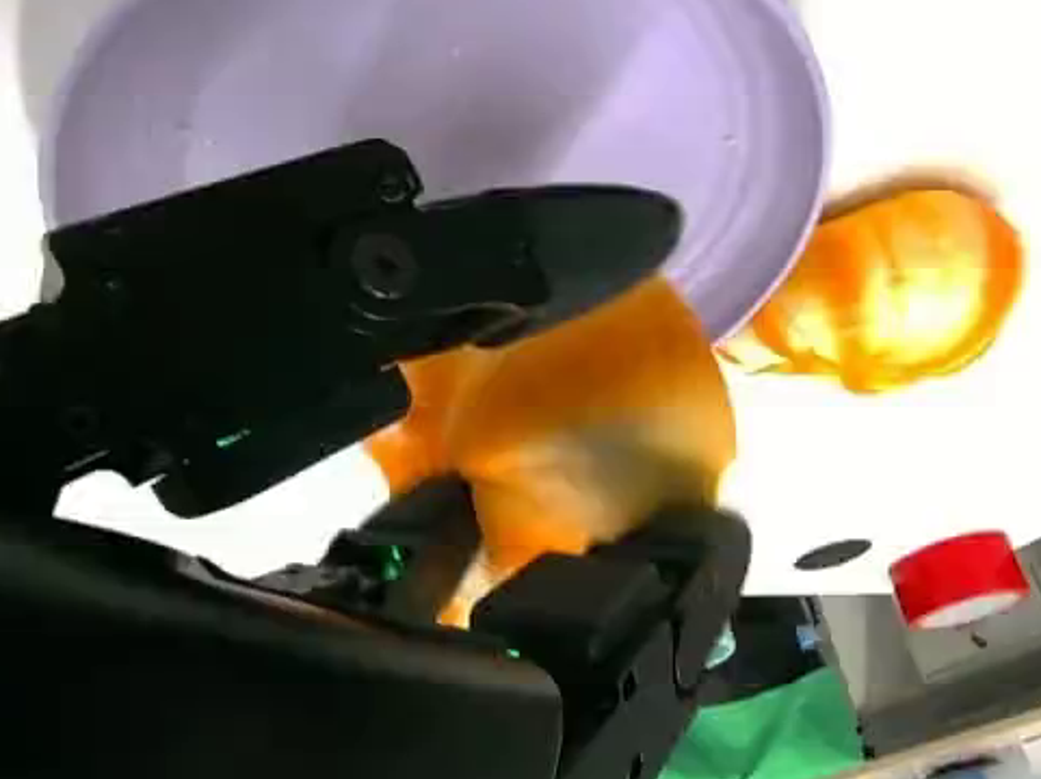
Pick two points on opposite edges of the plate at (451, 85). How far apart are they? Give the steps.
Actual size ≈ 18.2 cm
Opposite edges: (42, 147), (827, 147)
Size in pixels = 827 − 42 = 785 px
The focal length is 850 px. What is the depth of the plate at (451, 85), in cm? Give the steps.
Distance from the camera = focal length × actual size / size in pixels = 850 × 18.2 / 785 = 19.7 cm
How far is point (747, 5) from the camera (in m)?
0.18
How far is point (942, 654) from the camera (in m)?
2.02
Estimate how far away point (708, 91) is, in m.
0.21
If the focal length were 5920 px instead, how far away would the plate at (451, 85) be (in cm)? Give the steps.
Distance from the camera = focal length × actual size / size in pixels = 5920 × 18.2 / 785 = 137.3 cm
